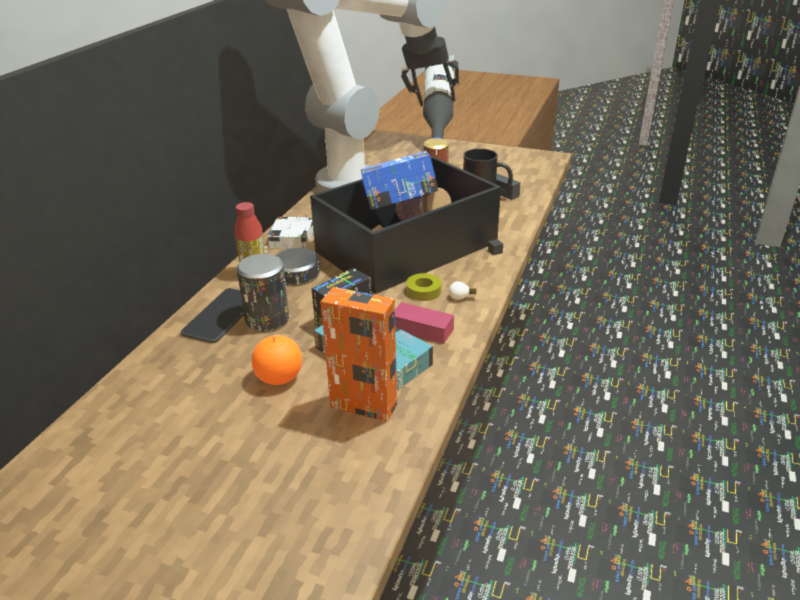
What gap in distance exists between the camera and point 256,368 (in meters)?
1.040

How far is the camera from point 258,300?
3.758 feet

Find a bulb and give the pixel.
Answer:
[460, 291]

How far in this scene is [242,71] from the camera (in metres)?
1.578

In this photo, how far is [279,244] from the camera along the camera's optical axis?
1.414 metres

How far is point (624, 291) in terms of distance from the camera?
2470 mm

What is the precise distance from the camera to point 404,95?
2585 millimetres

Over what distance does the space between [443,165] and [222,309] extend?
54.2 centimetres

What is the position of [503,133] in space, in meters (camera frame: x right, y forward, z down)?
(0.324, 2.249, -0.521)

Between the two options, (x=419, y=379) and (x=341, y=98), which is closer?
(x=419, y=379)

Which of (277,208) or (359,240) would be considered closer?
(359,240)

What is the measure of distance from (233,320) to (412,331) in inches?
11.83

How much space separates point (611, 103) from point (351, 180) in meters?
2.987

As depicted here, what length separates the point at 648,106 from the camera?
347.3 cm

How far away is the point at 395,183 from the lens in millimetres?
1323

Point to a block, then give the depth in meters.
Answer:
[424,322], 1.148 meters

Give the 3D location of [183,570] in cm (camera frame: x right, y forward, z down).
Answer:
(-24.2, 80.4, 30.3)

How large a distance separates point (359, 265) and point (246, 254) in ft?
0.666

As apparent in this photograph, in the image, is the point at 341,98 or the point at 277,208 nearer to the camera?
the point at 341,98
